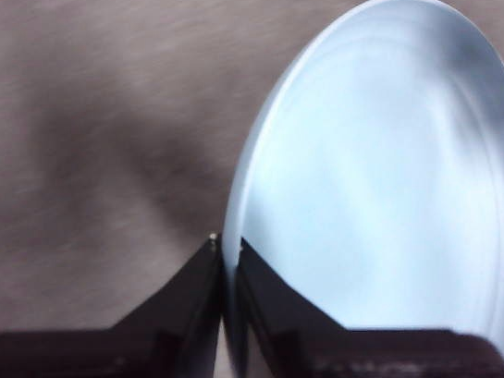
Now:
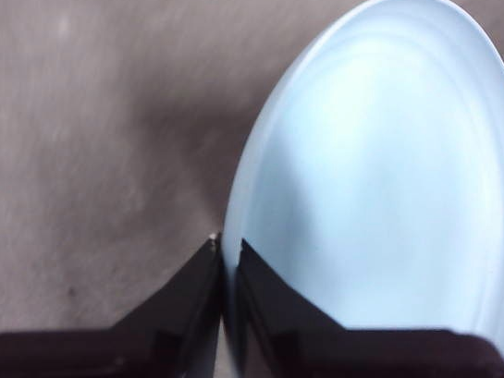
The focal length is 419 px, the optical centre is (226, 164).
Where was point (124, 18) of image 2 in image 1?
[19, 0]
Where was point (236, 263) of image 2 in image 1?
on the gripper
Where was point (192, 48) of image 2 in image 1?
[93, 34]
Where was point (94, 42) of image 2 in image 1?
out of view
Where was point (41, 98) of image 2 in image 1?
out of view
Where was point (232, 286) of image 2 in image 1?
on the gripper
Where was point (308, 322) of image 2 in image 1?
on the gripper
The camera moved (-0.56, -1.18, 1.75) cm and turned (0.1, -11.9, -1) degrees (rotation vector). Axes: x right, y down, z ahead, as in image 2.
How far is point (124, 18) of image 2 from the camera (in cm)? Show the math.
Same point in image 1: (19, 0)
Lens distortion: small
Without the rotation = (19, 0) rotated by (-0.1, 11.9, 1) degrees = (121, 10)
Disparity in y = 10 - 18 = -8 px, too small to triangulate
Depth by eye: about 33.2 cm
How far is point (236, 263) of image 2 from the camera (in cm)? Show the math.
Same point in image 1: it moves with the camera, so can't triangulate
Depth by eye: about 11.0 cm
